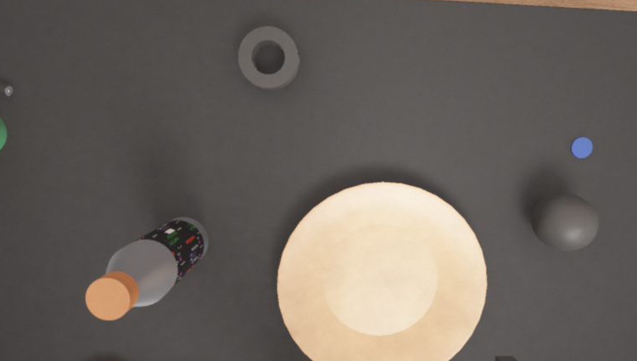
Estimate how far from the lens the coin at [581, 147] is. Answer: About 399 millimeters.
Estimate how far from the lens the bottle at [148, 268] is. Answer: About 299 millimeters.
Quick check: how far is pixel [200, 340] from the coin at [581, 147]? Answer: About 449 millimeters.
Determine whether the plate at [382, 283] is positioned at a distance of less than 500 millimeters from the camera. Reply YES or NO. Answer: YES.
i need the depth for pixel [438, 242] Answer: About 406 millimeters.
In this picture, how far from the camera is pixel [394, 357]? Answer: About 417 millimeters.
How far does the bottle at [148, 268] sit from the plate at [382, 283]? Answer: About 232 millimeters.
